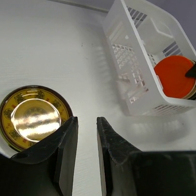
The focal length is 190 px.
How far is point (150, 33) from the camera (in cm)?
69.6
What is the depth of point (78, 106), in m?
0.473
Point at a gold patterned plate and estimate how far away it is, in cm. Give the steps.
Pixel: (34, 117)
Endpoints: (0, 132), (60, 94)
Span in the image = √((60 − 0)² + (132 − 94)²) = 71 px
Real span ≈ 14.5 cm
Distance from the camera = focal length × real span / span in the image = 190 × 14.5 / 71 = 38.8 cm
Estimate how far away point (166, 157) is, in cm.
3.3
